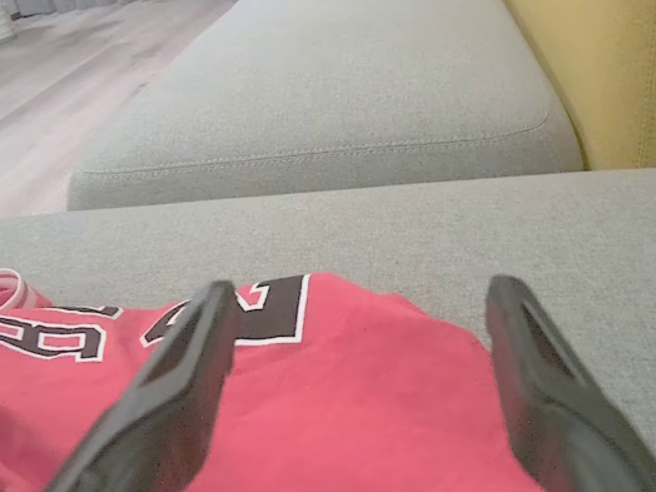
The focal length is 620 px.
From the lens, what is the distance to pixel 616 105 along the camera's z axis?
0.55 meters

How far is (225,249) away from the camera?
39.3 centimetres

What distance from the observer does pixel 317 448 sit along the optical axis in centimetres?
20.0

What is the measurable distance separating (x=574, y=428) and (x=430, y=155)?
1.769 feet

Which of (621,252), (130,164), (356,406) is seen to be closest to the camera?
(356,406)

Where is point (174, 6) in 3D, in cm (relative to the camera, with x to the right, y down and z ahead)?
(-85.5, -133.8, 348.5)

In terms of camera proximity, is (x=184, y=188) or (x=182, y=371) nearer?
(x=182, y=371)

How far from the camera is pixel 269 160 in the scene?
629 mm

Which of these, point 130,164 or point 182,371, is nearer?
point 182,371

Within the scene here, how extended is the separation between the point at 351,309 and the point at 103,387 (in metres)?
0.10

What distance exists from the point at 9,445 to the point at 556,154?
0.54 meters

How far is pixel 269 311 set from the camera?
25.5cm

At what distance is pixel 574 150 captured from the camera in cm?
61.7

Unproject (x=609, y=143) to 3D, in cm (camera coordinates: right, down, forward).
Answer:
(26.9, -9.8, 57.9)

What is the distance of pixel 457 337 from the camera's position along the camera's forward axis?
21.7 centimetres

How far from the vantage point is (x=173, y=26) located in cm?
299.1

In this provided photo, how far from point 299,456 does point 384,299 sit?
0.07 meters
